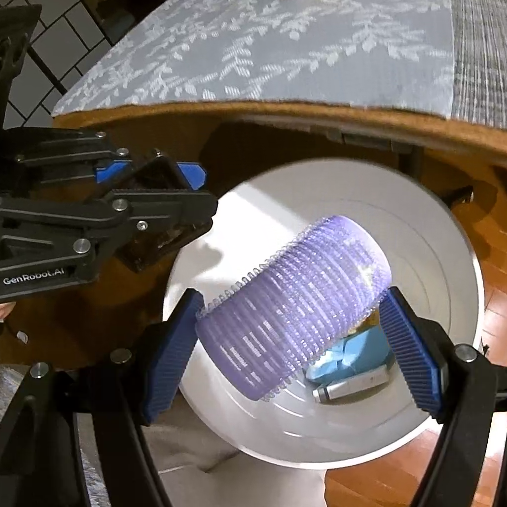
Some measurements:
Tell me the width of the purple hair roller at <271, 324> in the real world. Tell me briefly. Around 36mm, I'd say.
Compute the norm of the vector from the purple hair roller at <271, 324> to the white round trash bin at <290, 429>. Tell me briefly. Best guess: 216mm.
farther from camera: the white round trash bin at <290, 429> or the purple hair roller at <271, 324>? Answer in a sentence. The white round trash bin, it's more distant.
